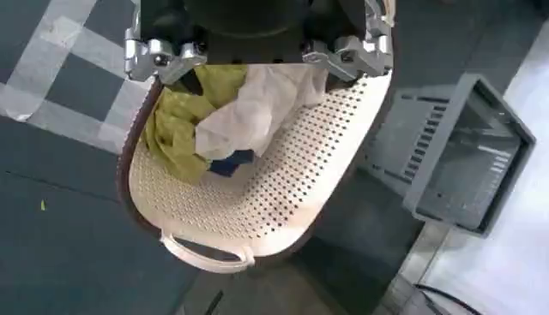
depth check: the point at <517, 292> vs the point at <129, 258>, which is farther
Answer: the point at <517, 292>
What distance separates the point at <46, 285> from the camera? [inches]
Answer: 18.4 inches
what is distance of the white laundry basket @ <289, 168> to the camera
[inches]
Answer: 20.1 inches
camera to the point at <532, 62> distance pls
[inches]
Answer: 37.0 inches
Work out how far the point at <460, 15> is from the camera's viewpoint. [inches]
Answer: 30.0 inches
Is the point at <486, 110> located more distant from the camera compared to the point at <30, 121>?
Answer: yes
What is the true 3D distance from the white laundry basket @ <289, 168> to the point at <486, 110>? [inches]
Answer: 20.1 inches
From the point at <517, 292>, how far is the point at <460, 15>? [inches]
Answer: 30.3 inches
